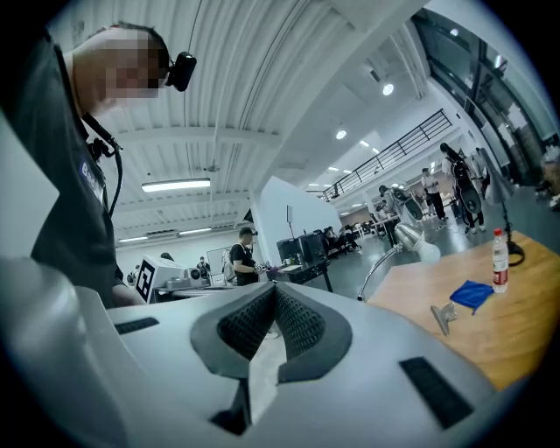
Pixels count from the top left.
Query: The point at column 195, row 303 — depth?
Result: 2.4 in.
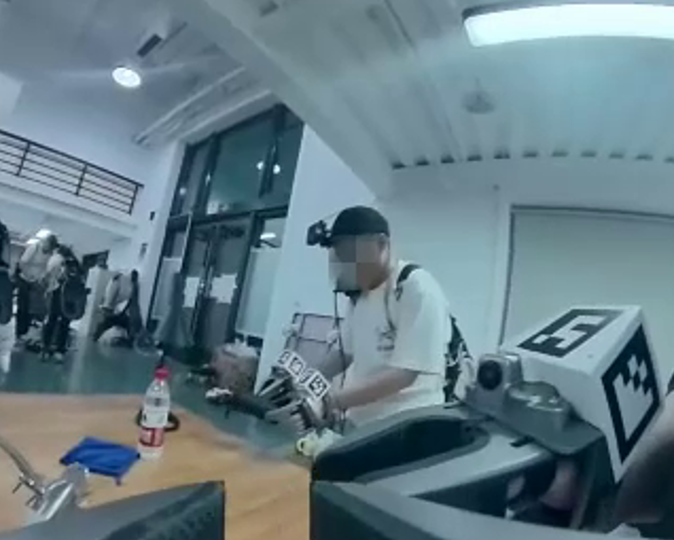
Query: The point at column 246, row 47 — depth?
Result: 64.8 in.
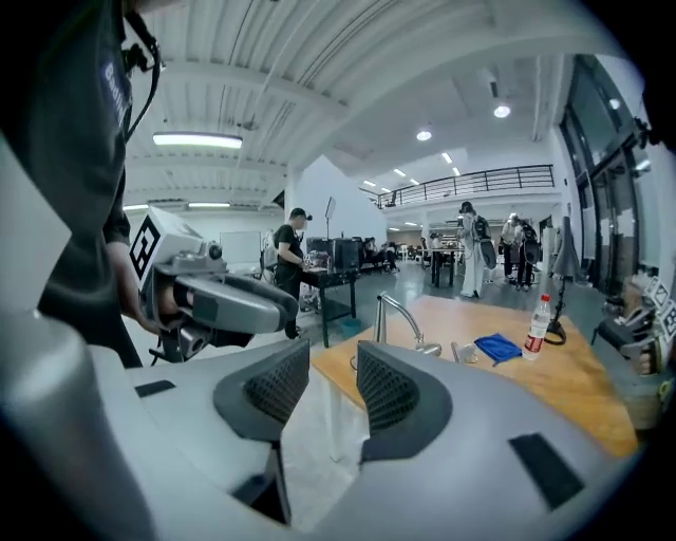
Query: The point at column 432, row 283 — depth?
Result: 124.1 in.
